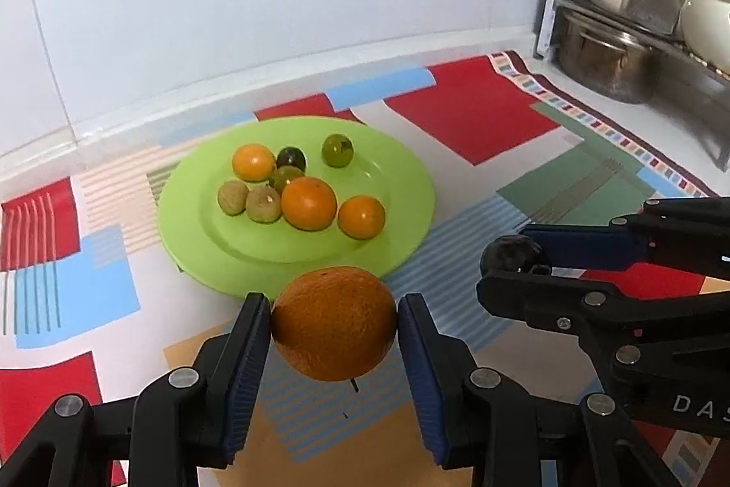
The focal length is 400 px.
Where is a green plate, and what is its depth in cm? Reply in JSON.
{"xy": [235, 255], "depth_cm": 27.0}
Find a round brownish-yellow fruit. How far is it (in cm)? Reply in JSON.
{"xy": [332, 322], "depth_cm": 11.1}
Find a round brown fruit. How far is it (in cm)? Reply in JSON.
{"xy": [232, 196], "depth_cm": 29.7}
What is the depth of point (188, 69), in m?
0.36
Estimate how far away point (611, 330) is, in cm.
8.8
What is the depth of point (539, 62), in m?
0.60
